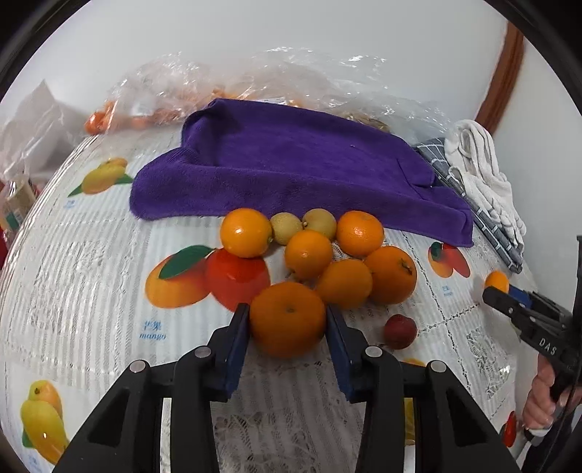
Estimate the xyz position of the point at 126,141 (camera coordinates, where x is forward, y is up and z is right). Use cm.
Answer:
(21.5, 14.9, -21.5)

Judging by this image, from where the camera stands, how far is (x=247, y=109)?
27.2 cm

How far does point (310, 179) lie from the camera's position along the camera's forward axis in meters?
0.163

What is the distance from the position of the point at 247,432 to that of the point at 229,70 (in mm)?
440

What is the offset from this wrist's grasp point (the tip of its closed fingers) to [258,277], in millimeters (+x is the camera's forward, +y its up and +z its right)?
(15, 19, -19)

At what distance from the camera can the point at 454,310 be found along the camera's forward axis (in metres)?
0.165

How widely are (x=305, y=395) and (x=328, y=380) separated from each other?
0.054ft

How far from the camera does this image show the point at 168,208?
15.3cm

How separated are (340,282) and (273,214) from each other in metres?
0.077

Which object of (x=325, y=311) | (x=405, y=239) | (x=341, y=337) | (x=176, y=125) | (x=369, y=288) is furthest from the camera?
(x=176, y=125)

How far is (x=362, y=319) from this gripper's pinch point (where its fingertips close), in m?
0.054

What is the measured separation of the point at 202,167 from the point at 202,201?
26mm

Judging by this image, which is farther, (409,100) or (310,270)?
(409,100)

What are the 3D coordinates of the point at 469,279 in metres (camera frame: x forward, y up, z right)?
(0.198, -0.032, 0.214)

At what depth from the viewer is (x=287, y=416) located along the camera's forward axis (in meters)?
0.096

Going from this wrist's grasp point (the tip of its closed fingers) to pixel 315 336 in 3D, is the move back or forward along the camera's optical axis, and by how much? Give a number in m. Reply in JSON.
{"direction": "back", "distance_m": 0.028}

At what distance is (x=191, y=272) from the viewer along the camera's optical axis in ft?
0.446

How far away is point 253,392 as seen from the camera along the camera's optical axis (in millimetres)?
101

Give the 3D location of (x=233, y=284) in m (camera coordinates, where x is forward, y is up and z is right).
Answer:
(0.138, -0.020, -0.034)

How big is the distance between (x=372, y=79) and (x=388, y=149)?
5.71 inches

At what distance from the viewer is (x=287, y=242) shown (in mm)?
148

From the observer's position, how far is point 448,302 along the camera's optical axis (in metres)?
0.169

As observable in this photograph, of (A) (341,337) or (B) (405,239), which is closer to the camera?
(A) (341,337)

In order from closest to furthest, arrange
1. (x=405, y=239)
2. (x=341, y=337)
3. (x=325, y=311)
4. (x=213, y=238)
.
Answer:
(x=341, y=337) → (x=325, y=311) → (x=213, y=238) → (x=405, y=239)

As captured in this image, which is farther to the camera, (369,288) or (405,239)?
(405,239)

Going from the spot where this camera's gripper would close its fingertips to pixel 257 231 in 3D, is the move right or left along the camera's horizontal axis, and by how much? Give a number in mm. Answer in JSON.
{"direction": "left", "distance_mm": 19}

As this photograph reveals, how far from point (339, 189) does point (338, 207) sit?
0.016 metres
